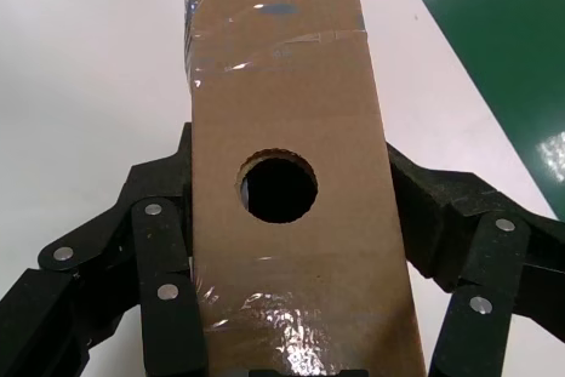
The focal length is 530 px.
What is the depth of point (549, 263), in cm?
10.8
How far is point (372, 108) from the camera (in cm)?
13.4
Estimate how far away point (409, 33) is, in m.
0.406
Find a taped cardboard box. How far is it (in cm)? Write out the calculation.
Pixel: (298, 250)
Edge pixels: (192, 171), (383, 137)
Span in pixels = sqrt((383 - 192)**2 + (171 - 137)**2) = 194 px
Physical span ~ 4.8 cm
Distance = focal length * physical span / span in pixels = 530 * 4.8 / 194 = 13.1 cm
